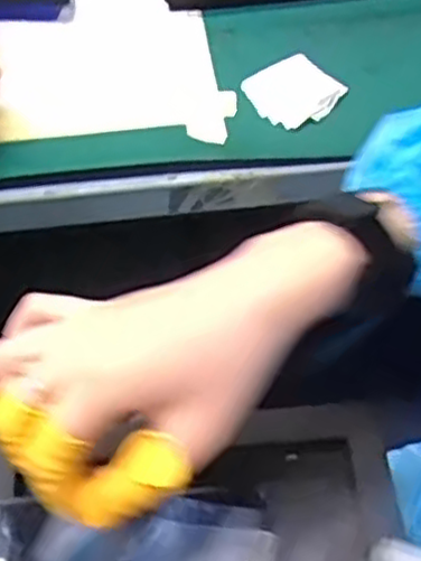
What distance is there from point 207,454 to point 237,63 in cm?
37.0

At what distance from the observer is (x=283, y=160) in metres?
0.527

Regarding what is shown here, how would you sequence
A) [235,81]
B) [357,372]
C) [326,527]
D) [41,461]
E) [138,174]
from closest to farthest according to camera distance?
[41,461] → [326,527] → [138,174] → [235,81] → [357,372]

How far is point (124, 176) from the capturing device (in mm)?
524

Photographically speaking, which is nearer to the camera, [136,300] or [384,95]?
[136,300]

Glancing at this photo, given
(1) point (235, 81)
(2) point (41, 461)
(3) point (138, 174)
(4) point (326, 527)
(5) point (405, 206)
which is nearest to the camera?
(2) point (41, 461)

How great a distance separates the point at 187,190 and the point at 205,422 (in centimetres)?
26.4

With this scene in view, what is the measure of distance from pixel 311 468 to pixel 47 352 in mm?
192

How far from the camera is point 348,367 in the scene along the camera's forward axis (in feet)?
3.945

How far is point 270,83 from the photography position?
560 mm

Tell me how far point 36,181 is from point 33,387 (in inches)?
9.98

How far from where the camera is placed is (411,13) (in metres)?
0.621

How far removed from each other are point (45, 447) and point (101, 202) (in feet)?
0.885

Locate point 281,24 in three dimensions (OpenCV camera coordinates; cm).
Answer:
(5.7, -20.3, 61.5)

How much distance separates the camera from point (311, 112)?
0.556 meters

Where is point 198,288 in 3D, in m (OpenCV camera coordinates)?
(-0.005, 0.003, 0.332)

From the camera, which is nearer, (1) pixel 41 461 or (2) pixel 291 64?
(1) pixel 41 461

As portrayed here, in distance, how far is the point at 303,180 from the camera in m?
0.534

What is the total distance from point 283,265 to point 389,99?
0.351 meters

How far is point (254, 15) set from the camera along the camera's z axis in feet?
2.012

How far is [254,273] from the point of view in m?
0.331

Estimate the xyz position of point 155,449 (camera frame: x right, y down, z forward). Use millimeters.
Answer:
(-21, 63, 301)

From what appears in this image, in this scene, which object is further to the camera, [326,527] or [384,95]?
[384,95]
